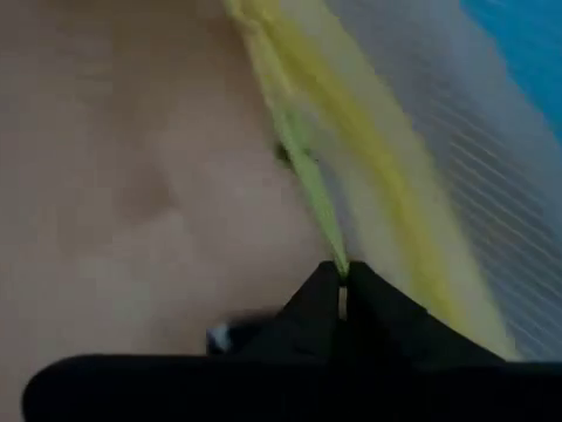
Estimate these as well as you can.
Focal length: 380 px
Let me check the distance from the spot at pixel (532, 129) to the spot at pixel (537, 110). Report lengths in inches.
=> approximately 0.4in
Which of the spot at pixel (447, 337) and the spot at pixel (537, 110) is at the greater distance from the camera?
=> the spot at pixel (537, 110)
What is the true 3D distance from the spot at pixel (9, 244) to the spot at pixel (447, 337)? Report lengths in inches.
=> approximately 6.2in
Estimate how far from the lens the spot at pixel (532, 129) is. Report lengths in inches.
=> approximately 5.8in
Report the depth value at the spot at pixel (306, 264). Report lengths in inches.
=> approximately 5.9in
